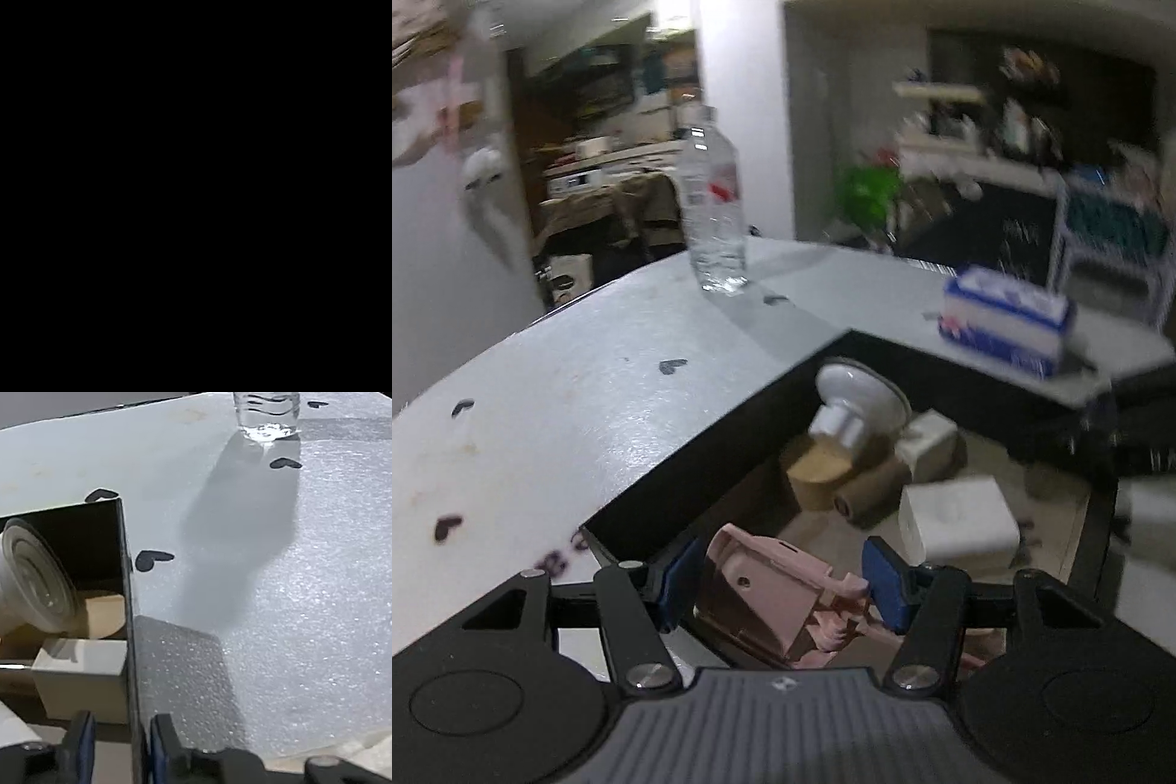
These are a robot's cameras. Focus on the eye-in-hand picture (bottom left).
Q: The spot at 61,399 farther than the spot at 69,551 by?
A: The spot at 61,399 sits deeper in the scene than the spot at 69,551, by 888 millimeters.
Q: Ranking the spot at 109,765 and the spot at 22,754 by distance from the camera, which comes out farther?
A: Of the spot at 109,765 and the spot at 22,754, the one farther from the camera is the spot at 109,765.
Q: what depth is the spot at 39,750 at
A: Along the camera's viewing axis, the spot at 39,750 is 88 millimeters out.
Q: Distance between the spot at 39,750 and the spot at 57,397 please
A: The 3D distance between the spot at 39,750 and the spot at 57,397 comes to 1185 millimeters.
